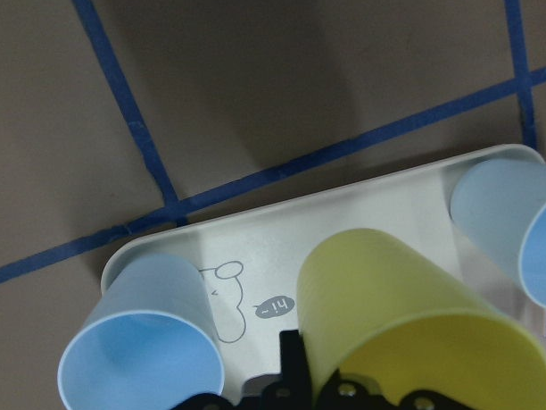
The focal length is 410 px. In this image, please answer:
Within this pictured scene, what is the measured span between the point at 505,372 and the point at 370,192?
145mm

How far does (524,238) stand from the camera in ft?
0.65

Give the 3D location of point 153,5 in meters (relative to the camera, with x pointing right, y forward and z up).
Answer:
(-0.064, 0.223, 0.107)

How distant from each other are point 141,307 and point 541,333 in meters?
0.32

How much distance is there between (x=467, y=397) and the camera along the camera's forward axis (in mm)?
154

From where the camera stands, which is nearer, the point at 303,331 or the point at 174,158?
the point at 303,331

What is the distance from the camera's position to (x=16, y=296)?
0.26m

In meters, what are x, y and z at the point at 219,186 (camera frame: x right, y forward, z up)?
(-0.033, 0.260, 0.012)

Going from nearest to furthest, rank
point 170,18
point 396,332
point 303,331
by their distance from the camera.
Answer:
point 303,331 → point 396,332 → point 170,18

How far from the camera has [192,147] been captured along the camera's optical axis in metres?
0.25

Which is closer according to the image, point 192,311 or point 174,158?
point 192,311

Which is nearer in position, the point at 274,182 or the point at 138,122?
the point at 138,122

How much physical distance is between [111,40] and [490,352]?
0.23 m

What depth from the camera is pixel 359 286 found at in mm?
137

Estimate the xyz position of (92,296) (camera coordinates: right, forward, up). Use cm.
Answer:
(-11.8, 26.8, -5.9)

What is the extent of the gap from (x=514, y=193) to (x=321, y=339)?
0.15 meters

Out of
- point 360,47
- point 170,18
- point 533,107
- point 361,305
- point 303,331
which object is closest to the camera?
point 361,305

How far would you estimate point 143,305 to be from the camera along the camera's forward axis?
192 mm

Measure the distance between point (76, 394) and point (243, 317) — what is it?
4.81 inches

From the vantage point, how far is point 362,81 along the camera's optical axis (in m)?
0.25

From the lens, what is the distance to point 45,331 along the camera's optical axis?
0.885 feet

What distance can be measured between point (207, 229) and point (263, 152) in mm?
60

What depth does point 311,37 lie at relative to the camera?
24.1cm
